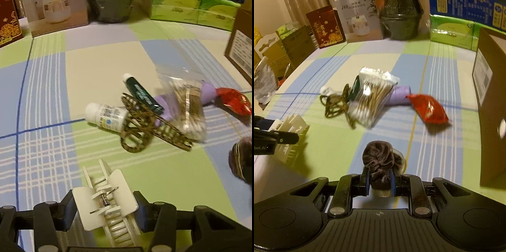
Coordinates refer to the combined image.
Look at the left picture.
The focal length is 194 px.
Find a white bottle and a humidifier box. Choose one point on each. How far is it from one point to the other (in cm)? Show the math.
White bottle: at (107, 116), depth ≈ 20.3 cm
Humidifier box: at (57, 8), depth ≈ 31.1 cm
Offset across the image ≈ 27.0 cm
Depth offset = 31.1 - 20.3 = 10.8 cm
Distance = sqrt(offset across the image^2 + depth offset^2) = sqrt(27.0^2 + 10.8^2) = 29.1 cm
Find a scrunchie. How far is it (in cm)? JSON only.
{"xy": [246, 161], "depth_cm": 16.5}
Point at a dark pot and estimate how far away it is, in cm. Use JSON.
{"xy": [109, 3], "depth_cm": 31.3}
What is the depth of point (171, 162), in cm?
19.5
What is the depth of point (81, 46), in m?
0.32
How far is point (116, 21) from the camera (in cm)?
36.4
